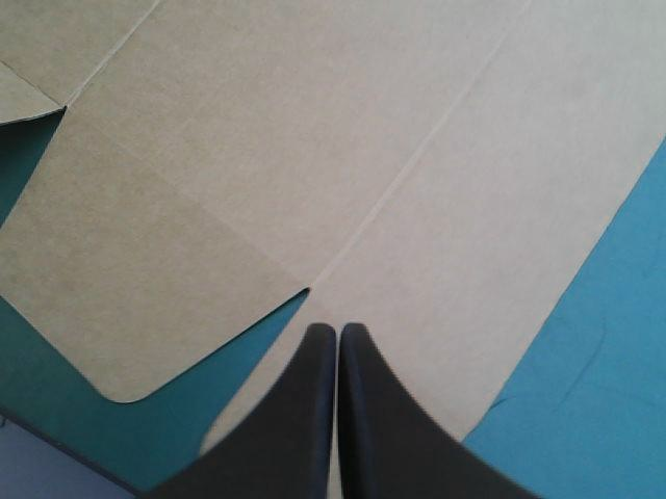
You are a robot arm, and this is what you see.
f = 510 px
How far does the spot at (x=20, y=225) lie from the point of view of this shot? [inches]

10.8 inches

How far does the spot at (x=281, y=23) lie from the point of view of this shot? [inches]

12.5 inches

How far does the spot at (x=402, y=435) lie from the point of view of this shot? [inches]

3.0 inches

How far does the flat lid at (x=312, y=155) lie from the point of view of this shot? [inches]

11.2 inches

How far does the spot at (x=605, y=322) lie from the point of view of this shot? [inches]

9.7 inches

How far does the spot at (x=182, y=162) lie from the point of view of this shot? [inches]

11.2 inches

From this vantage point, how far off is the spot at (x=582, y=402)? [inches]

9.2 inches

